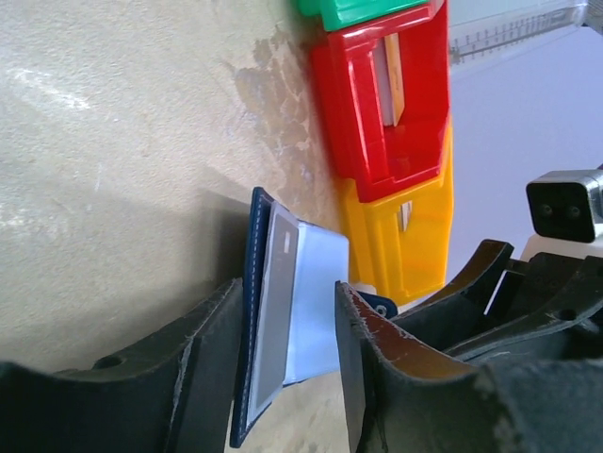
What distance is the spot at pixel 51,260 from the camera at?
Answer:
10.2 cm
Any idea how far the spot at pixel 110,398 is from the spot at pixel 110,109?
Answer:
10.1 cm
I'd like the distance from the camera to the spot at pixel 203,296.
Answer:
16.0 cm
